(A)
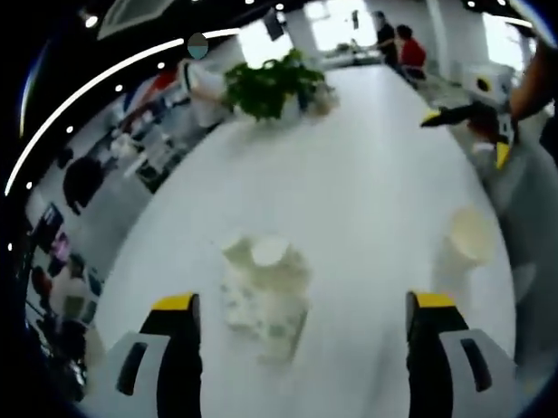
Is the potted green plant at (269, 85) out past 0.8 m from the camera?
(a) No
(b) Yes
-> (a)
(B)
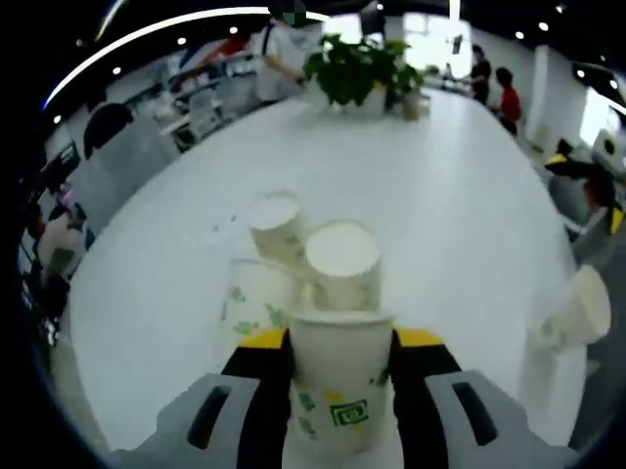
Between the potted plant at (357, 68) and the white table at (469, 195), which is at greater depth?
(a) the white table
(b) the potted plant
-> (b)
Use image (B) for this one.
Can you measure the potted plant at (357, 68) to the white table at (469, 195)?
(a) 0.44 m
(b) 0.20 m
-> (a)
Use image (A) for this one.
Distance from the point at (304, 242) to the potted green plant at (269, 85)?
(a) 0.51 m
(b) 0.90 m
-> (a)
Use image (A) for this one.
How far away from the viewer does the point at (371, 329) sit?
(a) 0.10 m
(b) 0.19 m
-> (b)
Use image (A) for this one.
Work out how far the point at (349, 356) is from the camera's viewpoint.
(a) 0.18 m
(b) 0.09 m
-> (a)
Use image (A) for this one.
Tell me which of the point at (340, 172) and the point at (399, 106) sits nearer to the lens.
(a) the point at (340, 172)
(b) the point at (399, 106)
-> (a)
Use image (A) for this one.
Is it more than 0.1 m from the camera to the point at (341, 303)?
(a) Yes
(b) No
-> (a)
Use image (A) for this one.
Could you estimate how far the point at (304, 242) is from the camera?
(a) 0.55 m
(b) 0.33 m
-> (b)
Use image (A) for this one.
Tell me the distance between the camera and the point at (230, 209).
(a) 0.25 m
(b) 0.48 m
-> (b)
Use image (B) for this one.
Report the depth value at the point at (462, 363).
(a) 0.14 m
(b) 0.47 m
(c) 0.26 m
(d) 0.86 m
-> (a)
